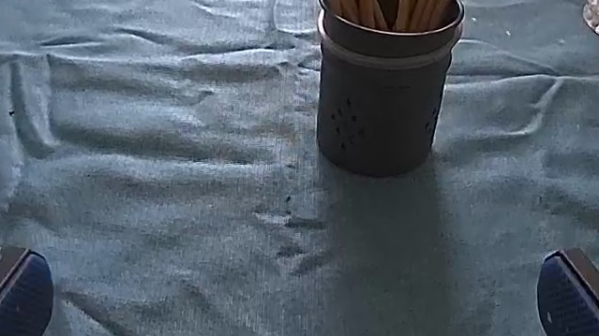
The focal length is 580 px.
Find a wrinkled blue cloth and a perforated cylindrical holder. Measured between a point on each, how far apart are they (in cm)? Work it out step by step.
Wrinkled blue cloth: pixel (150, 212), depth ~ 31.5 cm
Perforated cylindrical holder: pixel (389, 86), depth ~ 30.7 cm
Offset across the image ~ 15.1 cm
Depth offset = 31.5 - 30.7 = 0.8 cm
Distance = sqrt(offset across the image**2 + depth offset**2) = sqrt(15.1**2 + 0.8**2) = 15.1 cm
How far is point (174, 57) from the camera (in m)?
0.435
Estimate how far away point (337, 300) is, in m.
0.278
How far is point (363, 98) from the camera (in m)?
0.315
